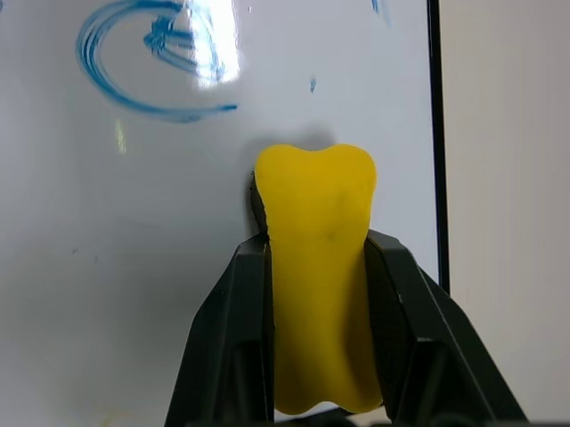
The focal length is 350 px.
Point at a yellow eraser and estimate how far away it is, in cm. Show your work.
Position in the image: (317, 267)
Endpoints: (315, 151), (321, 401)
Span in pixels = sqrt((321 - 315)**2 + (401 - 151)**2) = 250 px
True span ~ 5.9 cm
Distance = focal length * true span / span in pixels = 350 * 5.9 / 250 = 8.3 cm
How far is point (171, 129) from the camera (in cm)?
9.4
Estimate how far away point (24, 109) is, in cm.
8.5
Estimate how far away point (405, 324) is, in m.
0.064
